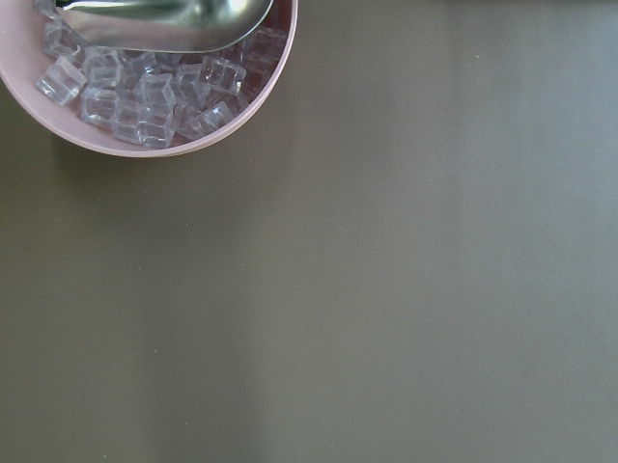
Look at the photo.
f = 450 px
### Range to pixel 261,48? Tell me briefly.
Close to 31.5 centimetres.

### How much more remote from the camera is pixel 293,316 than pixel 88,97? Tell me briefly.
Estimated 5.2 centimetres.

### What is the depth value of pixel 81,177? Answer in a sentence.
Pixel 81,177 sits about 37.2 centimetres away.

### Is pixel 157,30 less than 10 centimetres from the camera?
no

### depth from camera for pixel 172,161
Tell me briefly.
Close to 37.4 centimetres.

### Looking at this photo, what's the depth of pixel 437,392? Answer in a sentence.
I'd say 37.3 centimetres.

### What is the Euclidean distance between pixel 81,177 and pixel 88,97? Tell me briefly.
Just about 7.9 centimetres.

